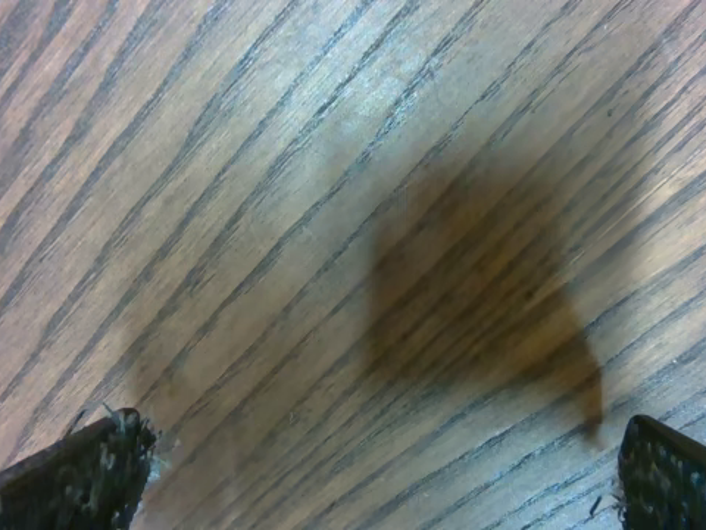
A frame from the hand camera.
What's the distance from my viewpoint to the spot at pixel (x=583, y=39)?
Answer: 8.9 centimetres.
Distance of the spot at pixel (x=412, y=267) from the lens?
Answer: 10.2 centimetres.
Let me know whether the spot at pixel (x=681, y=150) is farther from the camera than 16 centimetres. (yes/no)
Answer: No.
